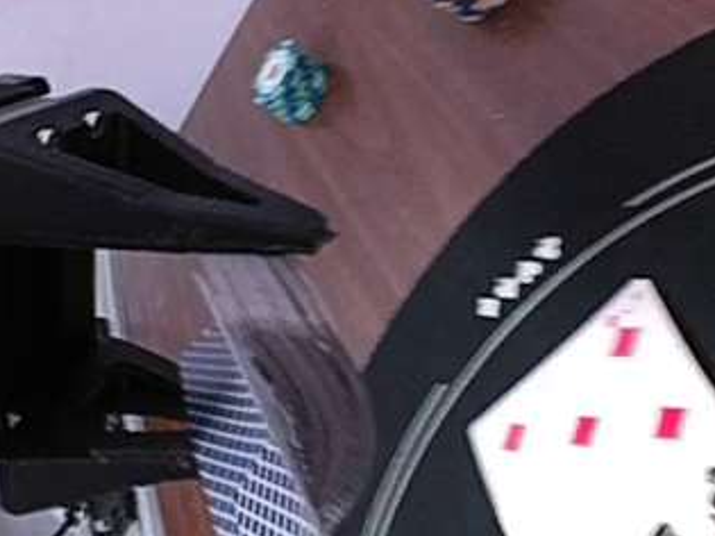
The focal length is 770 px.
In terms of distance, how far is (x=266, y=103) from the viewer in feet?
1.399

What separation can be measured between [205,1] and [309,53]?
166 millimetres

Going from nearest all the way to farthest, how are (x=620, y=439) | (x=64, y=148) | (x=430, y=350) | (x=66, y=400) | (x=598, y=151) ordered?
(x=64, y=148)
(x=66, y=400)
(x=620, y=439)
(x=598, y=151)
(x=430, y=350)

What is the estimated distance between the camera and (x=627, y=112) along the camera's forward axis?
250 mm

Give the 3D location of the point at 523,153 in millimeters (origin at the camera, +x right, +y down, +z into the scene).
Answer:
(63, -44, 289)

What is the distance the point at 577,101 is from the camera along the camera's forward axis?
274 millimetres

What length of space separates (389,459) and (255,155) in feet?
0.786

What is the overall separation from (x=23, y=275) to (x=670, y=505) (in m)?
0.185

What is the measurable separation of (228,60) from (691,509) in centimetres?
46.7

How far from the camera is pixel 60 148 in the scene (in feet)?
0.534

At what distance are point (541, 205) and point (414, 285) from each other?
0.228 ft

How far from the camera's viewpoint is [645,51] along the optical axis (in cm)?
25.3

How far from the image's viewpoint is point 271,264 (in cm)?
15.8

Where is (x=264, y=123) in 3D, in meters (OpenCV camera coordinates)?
(-0.058, -0.090, 0.475)

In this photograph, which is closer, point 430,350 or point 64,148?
point 64,148

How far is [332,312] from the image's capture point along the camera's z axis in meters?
0.366

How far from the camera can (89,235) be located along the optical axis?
0.152 meters

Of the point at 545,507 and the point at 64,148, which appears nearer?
the point at 64,148

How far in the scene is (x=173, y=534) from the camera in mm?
445

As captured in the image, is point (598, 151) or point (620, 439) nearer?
point (620, 439)

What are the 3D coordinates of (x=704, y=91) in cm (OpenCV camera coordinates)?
(11.1, -5.8, 22.6)

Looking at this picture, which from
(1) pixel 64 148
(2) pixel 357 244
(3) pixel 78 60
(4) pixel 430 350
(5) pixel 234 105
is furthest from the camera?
(3) pixel 78 60

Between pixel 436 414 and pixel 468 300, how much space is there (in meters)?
0.045
